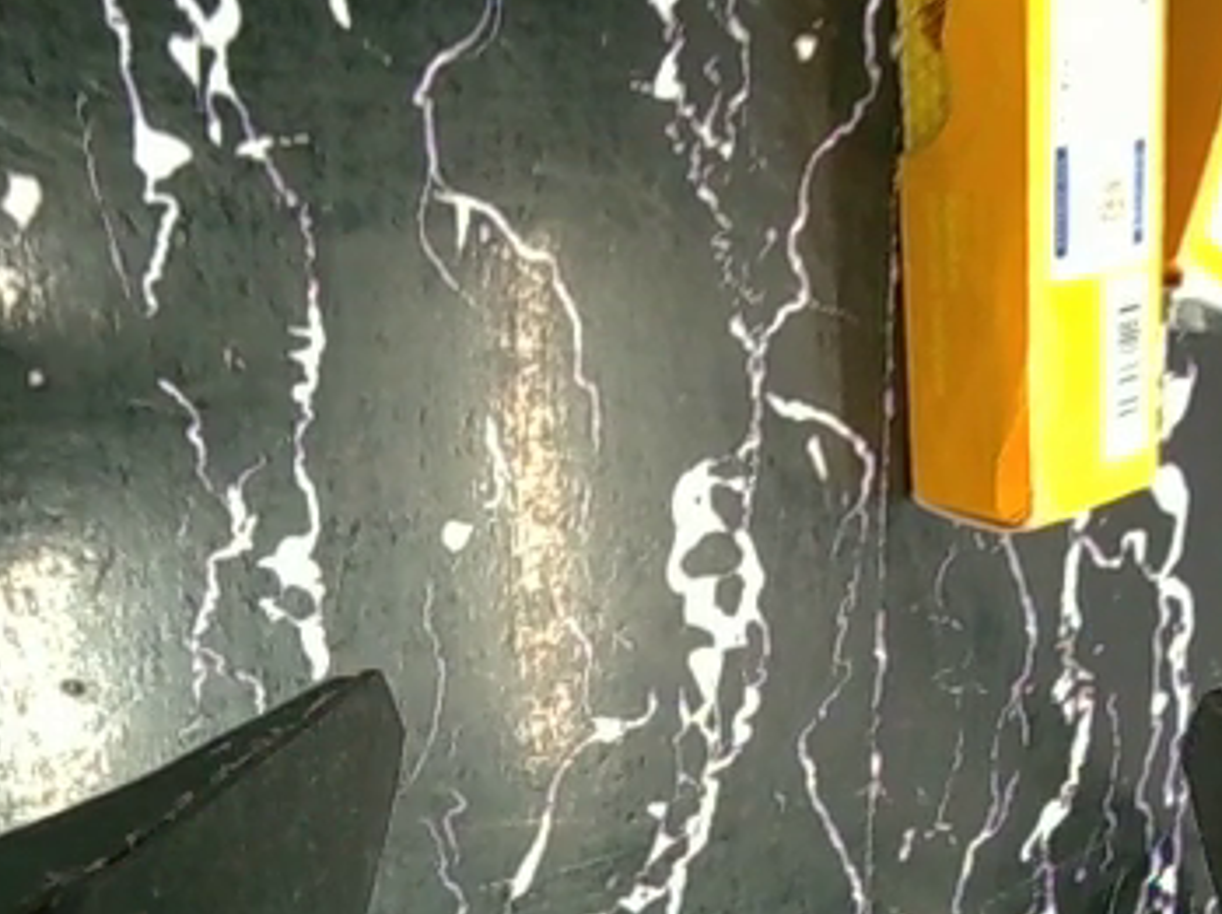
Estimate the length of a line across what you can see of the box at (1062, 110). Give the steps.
Physical span ≈ 5.7 cm
Edge pixels: (905, 110), (1160, 110)
Span in the image = 1160 - 905 = 255 px
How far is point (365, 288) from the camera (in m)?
0.236
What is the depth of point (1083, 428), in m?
0.314
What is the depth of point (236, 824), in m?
0.106
